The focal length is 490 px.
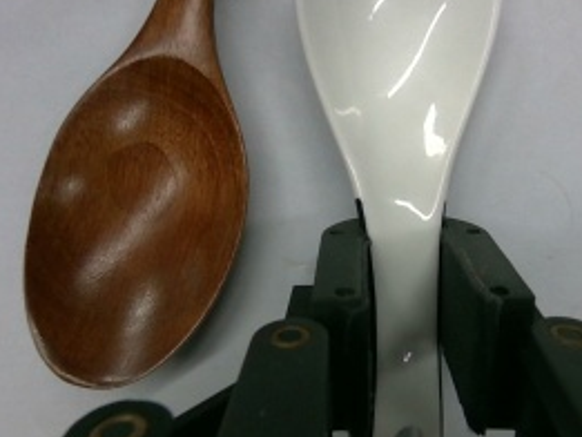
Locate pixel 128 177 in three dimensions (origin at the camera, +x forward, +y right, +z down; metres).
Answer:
(0.107, -0.033, -0.009)

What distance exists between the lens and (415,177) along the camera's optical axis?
0.086 m

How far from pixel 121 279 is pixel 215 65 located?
47mm

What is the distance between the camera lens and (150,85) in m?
0.103

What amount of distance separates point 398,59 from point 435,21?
0.034ft

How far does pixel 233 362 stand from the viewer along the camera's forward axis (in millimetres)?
112

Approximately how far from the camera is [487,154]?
4.19 inches

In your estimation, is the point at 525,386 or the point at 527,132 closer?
the point at 525,386

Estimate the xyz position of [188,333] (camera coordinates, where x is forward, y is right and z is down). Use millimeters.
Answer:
(98, -20, 23)

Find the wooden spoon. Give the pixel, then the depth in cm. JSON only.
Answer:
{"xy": [139, 215], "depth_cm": 10.6}

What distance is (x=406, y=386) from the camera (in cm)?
8.9

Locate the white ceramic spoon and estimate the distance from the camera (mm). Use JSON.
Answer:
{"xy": [402, 101], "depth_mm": 86}

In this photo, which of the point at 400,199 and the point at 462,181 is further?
the point at 462,181

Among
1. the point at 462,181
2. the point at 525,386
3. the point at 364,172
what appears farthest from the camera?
the point at 462,181

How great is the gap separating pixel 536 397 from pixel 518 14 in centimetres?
8.6

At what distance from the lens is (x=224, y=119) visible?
4.00 inches

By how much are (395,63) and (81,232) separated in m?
0.071

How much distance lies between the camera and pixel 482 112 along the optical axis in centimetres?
10.6

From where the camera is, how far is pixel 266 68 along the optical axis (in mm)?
111
